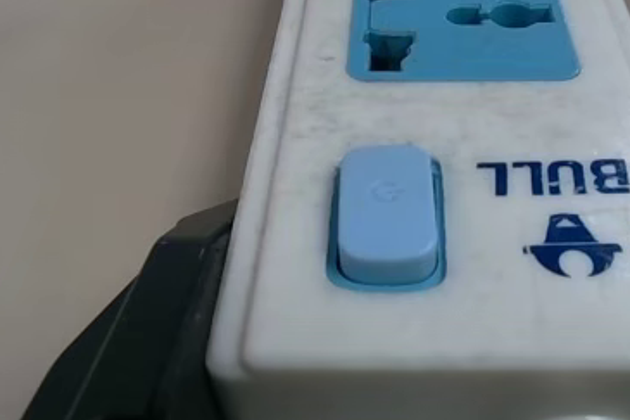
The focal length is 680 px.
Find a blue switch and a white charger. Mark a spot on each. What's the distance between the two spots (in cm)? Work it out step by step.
Blue switch: pixel (389, 239), depth ~ 7.1 cm
White charger: pixel (482, 294), depth ~ 7.0 cm
Gap in the image plane ~ 1.1 cm
Depth gap = 7.1 - 7.0 = 0.1 cm
Distance = sqrt(gap in the image plane**2 + depth gap**2) = sqrt(1.1**2 + 0.1**2) = 1.1 cm
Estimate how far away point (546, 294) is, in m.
0.07
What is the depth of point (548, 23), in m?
0.10
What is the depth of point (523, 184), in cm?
8.0
